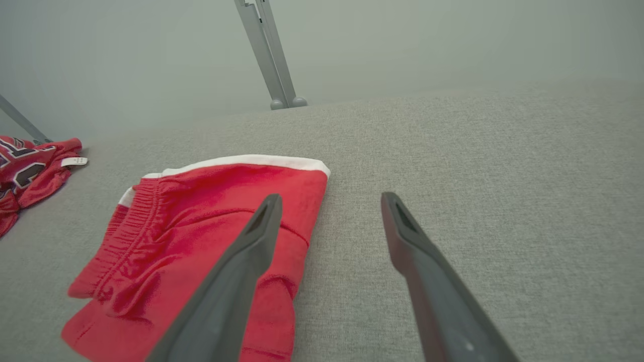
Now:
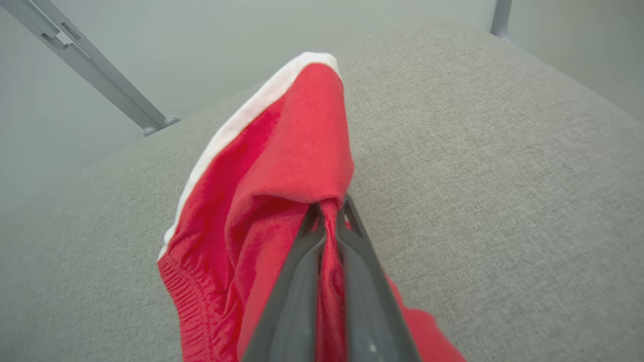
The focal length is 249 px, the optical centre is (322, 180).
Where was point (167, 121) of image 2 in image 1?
[294, 101]
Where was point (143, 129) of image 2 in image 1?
[271, 100]
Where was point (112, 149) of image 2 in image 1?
[238, 108]
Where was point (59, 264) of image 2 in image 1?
hidden
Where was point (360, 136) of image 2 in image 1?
[602, 182]
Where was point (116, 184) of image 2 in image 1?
[283, 140]
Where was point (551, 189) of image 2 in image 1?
out of view
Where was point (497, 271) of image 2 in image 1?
out of view
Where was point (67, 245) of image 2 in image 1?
hidden
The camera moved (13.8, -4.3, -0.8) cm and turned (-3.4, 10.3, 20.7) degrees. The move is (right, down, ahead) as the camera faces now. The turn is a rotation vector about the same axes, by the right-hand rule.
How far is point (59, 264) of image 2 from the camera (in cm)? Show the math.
Same point in image 1: hidden, so can't triangulate
Estimated depth ≈ 25.1 cm
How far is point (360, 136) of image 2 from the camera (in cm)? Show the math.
Same point in image 1: (602, 182)
Lens distortion: too large to triangulate
Estimated depth ≈ 23.6 cm
